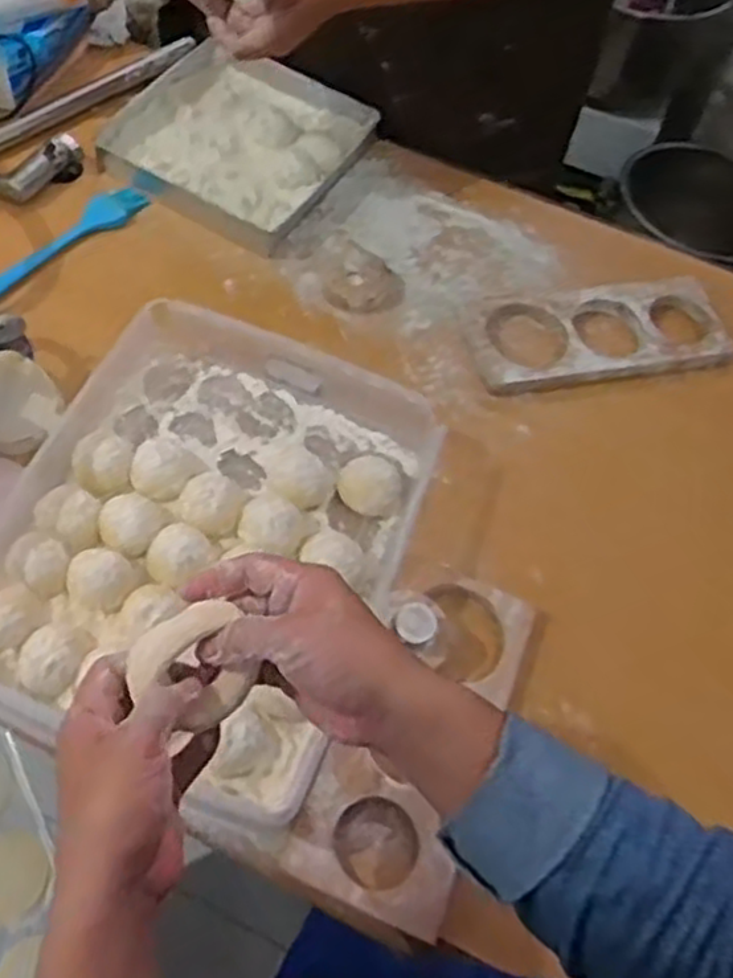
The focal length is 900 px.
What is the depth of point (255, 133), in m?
0.966
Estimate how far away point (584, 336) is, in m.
0.867
